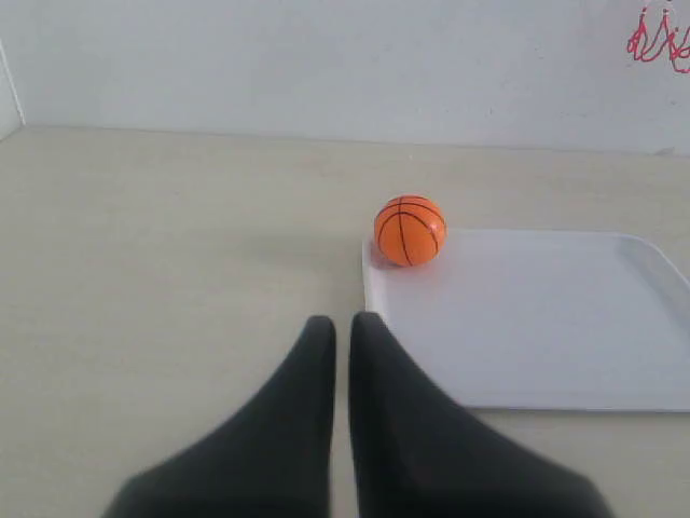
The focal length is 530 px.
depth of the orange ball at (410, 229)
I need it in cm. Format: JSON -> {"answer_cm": 42.0}
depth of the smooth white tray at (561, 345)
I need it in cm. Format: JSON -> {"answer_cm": 38.1}
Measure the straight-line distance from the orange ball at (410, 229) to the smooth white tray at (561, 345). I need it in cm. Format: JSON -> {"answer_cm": 13.8}
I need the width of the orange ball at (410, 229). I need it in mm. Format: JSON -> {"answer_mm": 60}
